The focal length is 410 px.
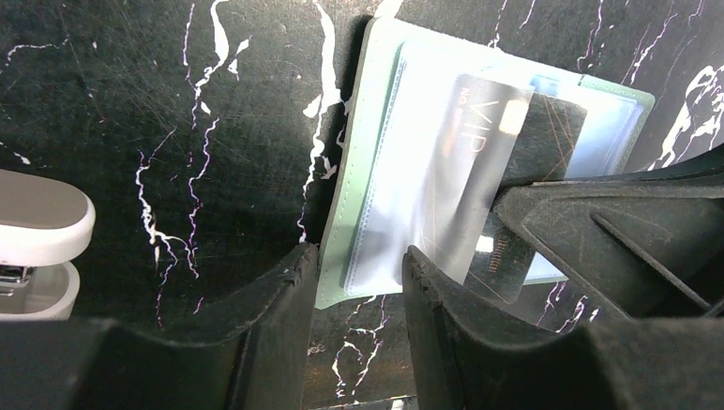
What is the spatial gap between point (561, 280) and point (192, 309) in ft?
0.659

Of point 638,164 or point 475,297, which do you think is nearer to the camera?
point 475,297

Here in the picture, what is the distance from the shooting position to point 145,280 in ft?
0.421

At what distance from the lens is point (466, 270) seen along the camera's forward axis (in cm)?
17.4

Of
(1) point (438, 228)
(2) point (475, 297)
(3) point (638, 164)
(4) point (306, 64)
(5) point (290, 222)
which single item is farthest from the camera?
(3) point (638, 164)

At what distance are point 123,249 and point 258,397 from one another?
7.7cm

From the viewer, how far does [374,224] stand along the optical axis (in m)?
0.153

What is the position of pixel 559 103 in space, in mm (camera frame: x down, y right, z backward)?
(-40, 78, -159)

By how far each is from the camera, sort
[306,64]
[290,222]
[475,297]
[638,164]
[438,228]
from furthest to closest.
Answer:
[638,164]
[438,228]
[290,222]
[306,64]
[475,297]

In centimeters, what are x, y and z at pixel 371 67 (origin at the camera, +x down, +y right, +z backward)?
(-4.3, 0.3, -12.6)

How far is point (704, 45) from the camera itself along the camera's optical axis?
201mm

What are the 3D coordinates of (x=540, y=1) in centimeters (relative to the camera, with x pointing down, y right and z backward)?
(-7.5, 6.6, -14.7)

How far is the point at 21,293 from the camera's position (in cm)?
9.4

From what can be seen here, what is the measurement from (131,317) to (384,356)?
0.115 metres

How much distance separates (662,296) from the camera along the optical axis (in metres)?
0.151

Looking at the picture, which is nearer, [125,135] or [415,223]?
[125,135]

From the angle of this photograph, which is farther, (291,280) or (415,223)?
(415,223)

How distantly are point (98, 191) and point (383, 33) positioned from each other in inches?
3.70

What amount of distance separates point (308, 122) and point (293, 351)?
68mm

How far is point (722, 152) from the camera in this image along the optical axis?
160 millimetres

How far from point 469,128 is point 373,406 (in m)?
0.154

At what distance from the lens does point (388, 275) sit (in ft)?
0.551

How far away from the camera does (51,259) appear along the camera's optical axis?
0.087 metres
